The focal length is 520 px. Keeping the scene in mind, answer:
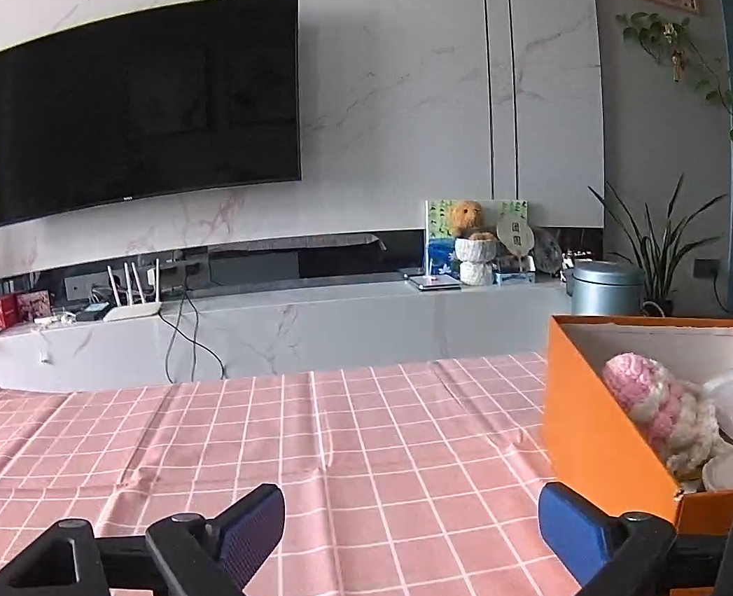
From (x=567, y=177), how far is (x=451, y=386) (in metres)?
1.593

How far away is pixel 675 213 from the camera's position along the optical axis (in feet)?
6.572

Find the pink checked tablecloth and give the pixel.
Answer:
(199, 461)

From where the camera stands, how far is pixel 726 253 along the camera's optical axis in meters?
2.082

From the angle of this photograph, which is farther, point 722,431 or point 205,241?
point 205,241

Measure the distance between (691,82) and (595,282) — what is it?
126.0 centimetres

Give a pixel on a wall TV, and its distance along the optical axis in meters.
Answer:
(143, 111), 1.609 meters

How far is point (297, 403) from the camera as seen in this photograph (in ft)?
1.915

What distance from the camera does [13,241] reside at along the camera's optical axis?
173.1 cm

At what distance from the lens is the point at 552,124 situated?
6.144 ft

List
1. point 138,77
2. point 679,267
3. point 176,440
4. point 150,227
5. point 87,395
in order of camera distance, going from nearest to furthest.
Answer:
point 176,440 < point 87,395 < point 138,77 < point 150,227 < point 679,267

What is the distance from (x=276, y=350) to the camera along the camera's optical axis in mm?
1654

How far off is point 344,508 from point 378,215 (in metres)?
1.573

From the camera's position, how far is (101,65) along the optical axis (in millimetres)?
1555

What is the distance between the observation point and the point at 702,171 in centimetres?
198.5

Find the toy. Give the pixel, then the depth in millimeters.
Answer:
[654, 394], 300 millimeters

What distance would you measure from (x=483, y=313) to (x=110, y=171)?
1.375 metres

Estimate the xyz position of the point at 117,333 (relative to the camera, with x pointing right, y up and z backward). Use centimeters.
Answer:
(-81.7, -9.3, -158.0)

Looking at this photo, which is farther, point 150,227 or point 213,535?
point 150,227

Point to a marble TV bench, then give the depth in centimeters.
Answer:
[269,328], 163.9 centimeters

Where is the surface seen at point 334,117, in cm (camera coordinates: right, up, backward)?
(-12.2, 64.6, -179.1)
